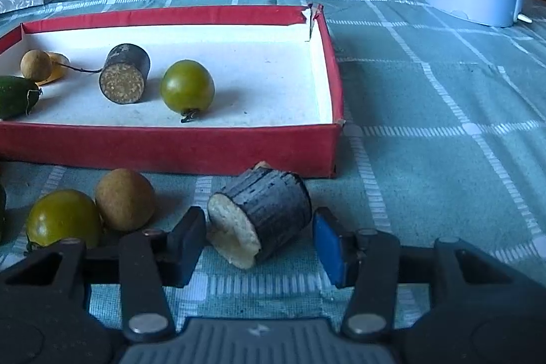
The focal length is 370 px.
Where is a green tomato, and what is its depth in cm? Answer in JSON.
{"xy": [187, 86], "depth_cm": 22.9}
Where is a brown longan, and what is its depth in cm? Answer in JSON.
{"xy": [36, 64], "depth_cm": 26.8}
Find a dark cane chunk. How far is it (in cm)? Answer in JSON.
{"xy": [125, 74], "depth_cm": 24.4}
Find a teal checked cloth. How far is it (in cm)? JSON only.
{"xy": [496, 133], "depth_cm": 22.8}
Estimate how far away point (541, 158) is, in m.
0.201
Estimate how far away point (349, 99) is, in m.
0.264
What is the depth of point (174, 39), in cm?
34.0
